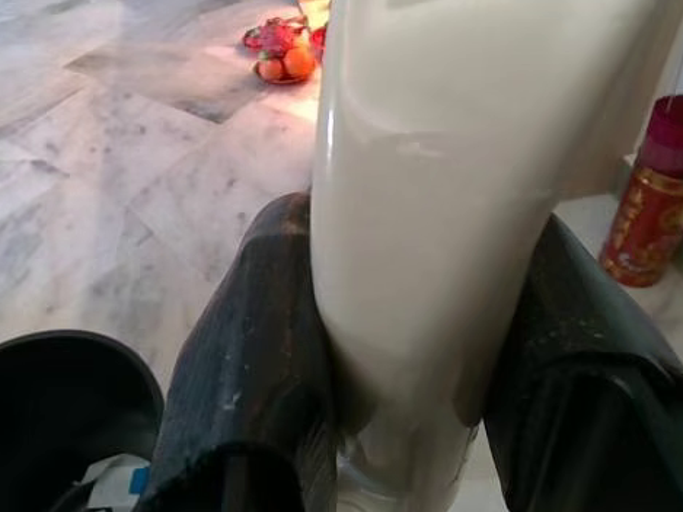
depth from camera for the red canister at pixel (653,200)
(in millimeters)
around 871 millimeters
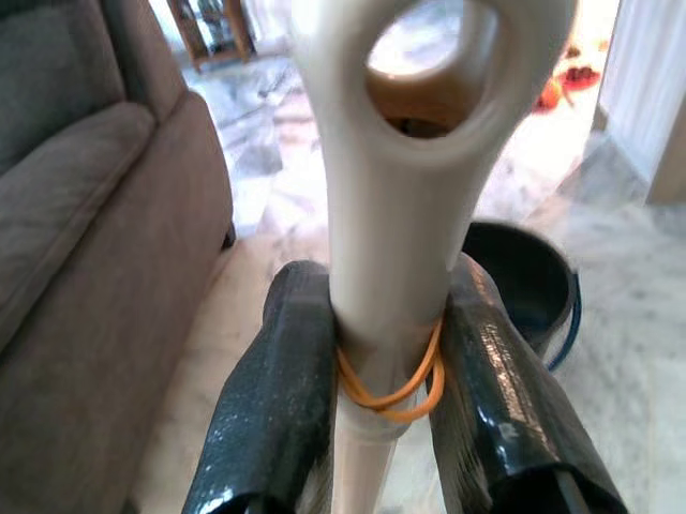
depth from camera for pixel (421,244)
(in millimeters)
around 63 millimeters
